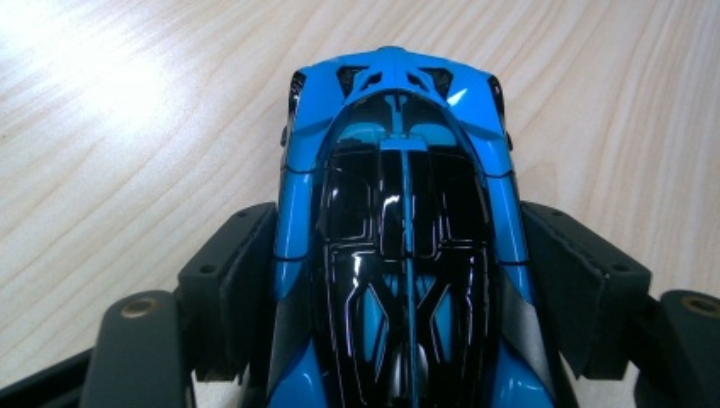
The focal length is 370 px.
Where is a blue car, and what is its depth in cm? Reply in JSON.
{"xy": [408, 327], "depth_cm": 7.1}
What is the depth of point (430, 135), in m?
0.09
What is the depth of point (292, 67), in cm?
15.4
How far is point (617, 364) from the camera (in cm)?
6.4
